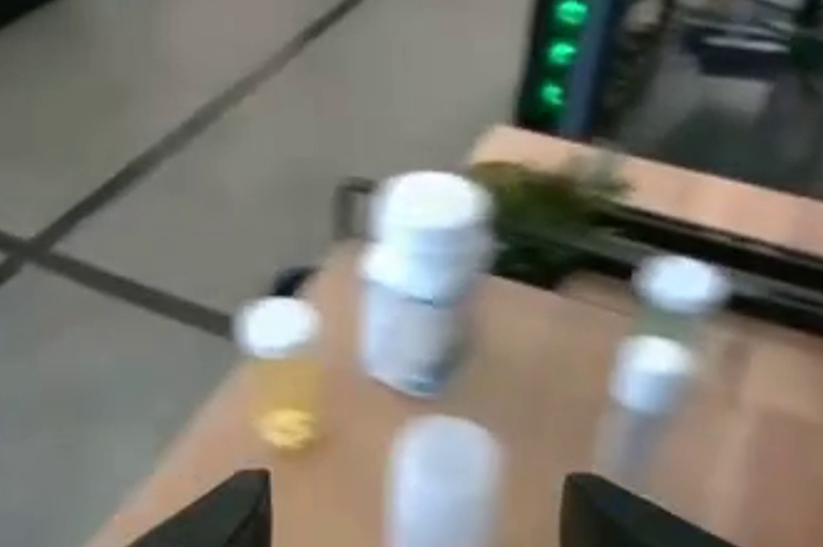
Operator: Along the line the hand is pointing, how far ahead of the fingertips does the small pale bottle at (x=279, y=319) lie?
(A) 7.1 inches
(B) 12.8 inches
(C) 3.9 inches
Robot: A
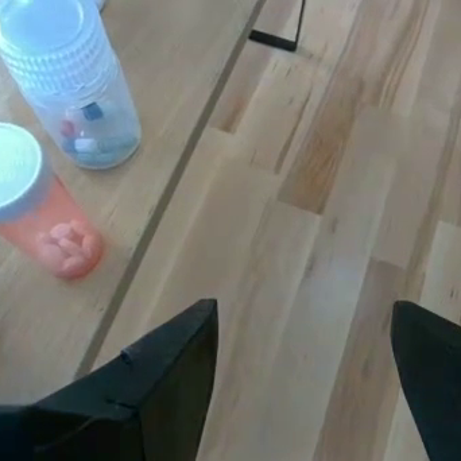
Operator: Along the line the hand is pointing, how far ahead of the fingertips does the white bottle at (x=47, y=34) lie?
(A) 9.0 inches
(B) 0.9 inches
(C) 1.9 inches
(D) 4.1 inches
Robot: C
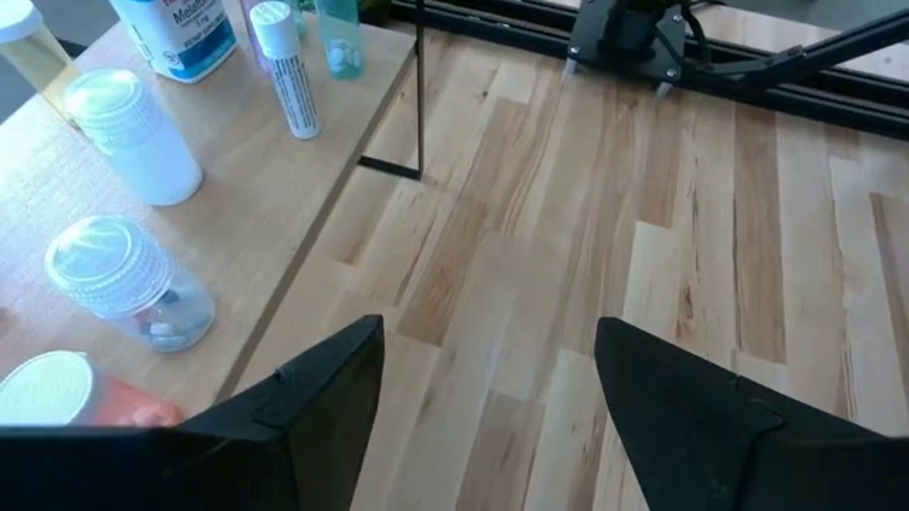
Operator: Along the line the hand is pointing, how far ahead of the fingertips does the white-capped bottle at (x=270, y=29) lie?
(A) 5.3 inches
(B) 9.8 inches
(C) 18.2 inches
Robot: A
